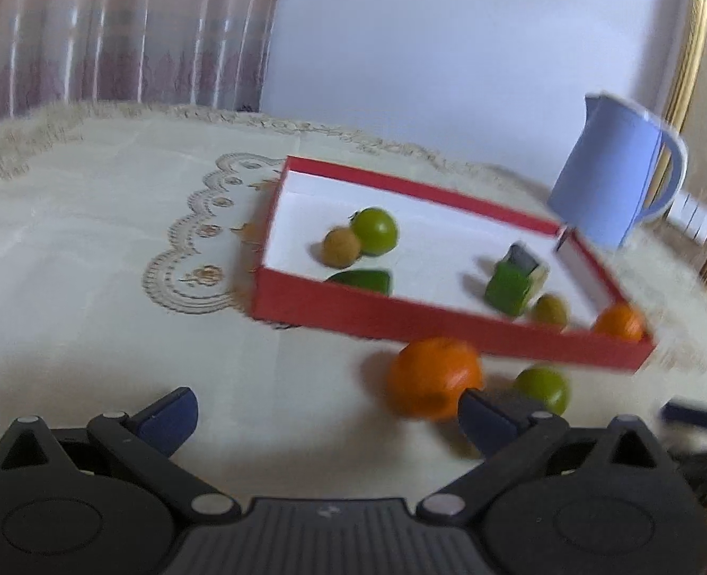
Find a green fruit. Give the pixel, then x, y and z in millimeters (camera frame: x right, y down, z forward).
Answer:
(544, 386), at (104, 52, 191)

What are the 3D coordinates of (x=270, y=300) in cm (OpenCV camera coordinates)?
(-4.4, 0.7, 20.6)

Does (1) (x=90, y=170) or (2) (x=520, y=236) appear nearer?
(1) (x=90, y=170)

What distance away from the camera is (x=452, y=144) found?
1146 millimetres

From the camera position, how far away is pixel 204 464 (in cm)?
13.8

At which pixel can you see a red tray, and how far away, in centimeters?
(393, 322), 21.7 centimeters

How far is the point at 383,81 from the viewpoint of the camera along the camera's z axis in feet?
3.620

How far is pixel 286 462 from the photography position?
0.150 m

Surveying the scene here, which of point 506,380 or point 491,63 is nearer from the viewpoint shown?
point 506,380

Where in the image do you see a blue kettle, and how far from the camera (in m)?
[616, 171], 0.495 m

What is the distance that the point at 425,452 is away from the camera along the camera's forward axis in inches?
6.75

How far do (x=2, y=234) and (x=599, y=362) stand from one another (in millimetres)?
458

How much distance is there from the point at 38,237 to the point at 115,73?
2.527 ft

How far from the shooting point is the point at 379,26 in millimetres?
1014

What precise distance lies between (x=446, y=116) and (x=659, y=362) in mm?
999

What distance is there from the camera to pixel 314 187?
35.6 centimetres

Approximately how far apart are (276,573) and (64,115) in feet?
2.120

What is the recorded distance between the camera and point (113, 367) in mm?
160

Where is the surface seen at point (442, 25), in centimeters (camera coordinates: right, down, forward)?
(27.2, -77.1, 96.0)

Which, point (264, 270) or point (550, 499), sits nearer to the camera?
point (550, 499)
